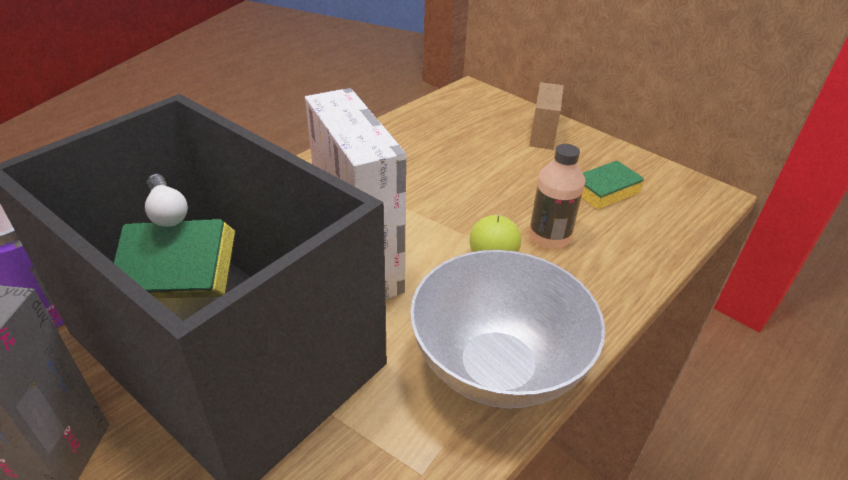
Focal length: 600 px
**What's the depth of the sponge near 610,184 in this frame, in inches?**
34.8 inches, roughly.

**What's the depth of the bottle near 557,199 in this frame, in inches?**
29.9 inches, roughly.

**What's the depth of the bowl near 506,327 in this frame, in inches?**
27.2 inches, roughly.

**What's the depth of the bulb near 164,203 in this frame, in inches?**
22.7 inches, roughly.

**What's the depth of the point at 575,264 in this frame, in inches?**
31.0 inches, roughly.

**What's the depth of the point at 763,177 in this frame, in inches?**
35.3 inches, roughly.

